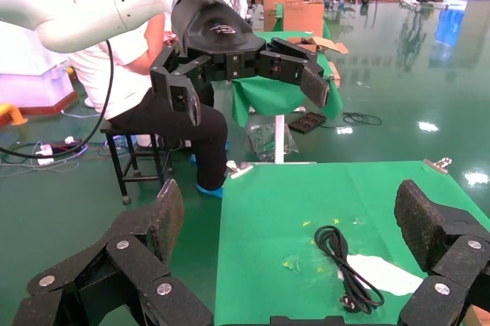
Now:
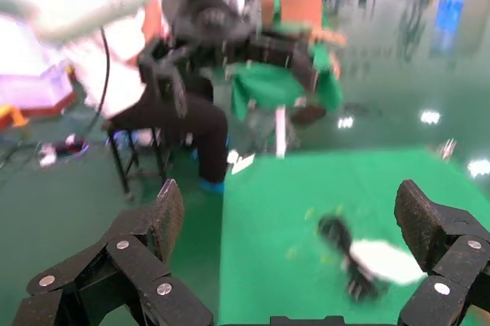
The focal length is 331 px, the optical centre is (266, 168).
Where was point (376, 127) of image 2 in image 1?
[375, 136]
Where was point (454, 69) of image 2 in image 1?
[454, 80]
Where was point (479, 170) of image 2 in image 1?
[476, 180]
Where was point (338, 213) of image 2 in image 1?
[335, 223]
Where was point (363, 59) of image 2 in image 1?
[363, 68]
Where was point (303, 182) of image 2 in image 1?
[302, 190]
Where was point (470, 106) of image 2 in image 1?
[469, 117]
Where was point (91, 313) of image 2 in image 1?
on the gripper
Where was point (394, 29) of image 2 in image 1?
[395, 39]
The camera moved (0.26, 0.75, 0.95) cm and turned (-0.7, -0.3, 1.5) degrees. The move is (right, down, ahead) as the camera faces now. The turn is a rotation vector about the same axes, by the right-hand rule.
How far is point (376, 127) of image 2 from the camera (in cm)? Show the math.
In image 1: (375, 136)
Lens distortion: small
With the camera's turn undone = (375, 136) rotated by (0.7, 0.3, -1.5) degrees = (376, 129)
Shift in y = 129 - 127 = 2 px, too small to triangulate
Depth by eye: about 202.0 cm
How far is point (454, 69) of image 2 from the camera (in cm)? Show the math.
In image 1: (454, 80)
Lens distortion: small
With the camera's turn undone = (454, 80) rotated by (0.7, 0.3, -1.5) degrees = (455, 70)
Shift in x = 455 - 454 = 1 px, too small to triangulate
Depth by eye: about 264.1 cm
